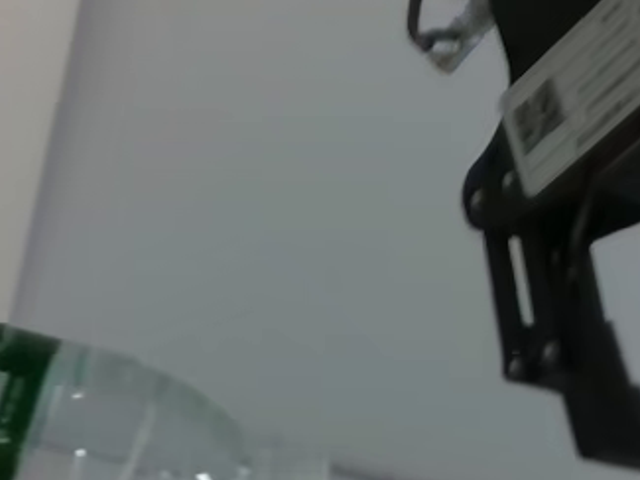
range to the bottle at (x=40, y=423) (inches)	14.5
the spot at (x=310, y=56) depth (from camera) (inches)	31.6
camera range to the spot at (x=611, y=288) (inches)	33.2
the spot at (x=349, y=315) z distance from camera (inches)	33.7
